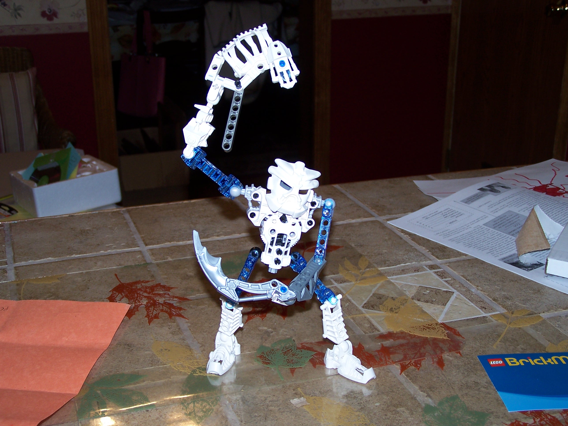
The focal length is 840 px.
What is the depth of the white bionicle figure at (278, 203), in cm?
67.5
